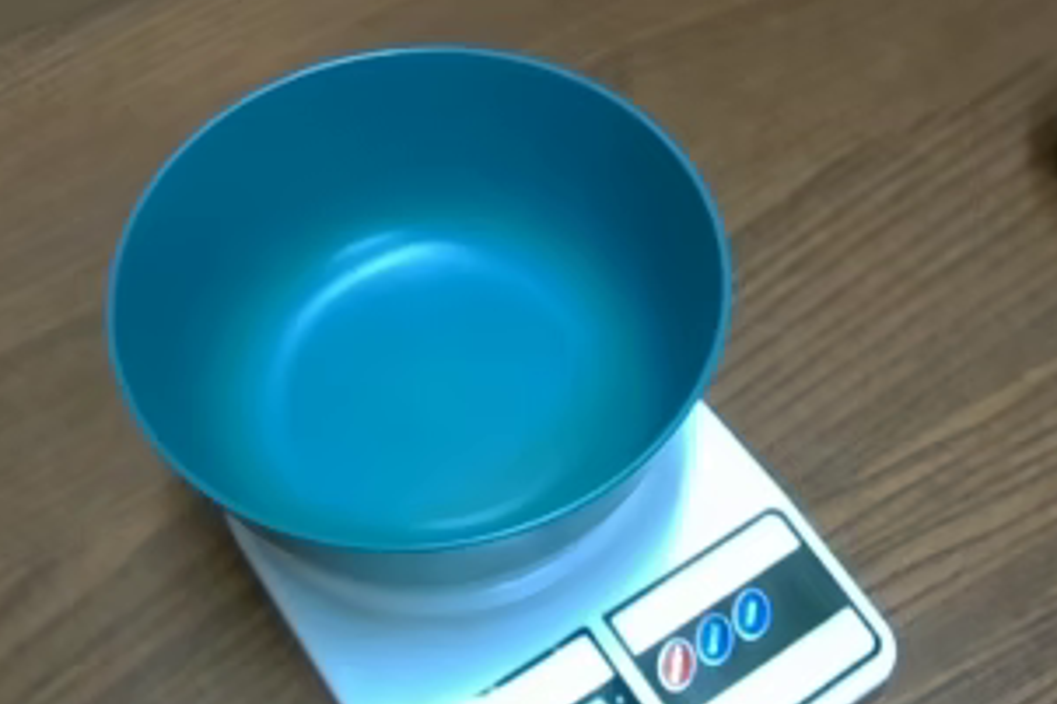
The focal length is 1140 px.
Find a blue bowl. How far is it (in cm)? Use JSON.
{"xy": [425, 267], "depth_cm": 37.9}
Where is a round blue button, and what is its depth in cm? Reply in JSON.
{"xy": [750, 611], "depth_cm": 35.0}
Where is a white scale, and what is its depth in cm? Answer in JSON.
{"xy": [572, 691], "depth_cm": 33.7}
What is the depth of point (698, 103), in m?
0.478
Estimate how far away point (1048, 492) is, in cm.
38.9
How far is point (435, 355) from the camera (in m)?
0.368
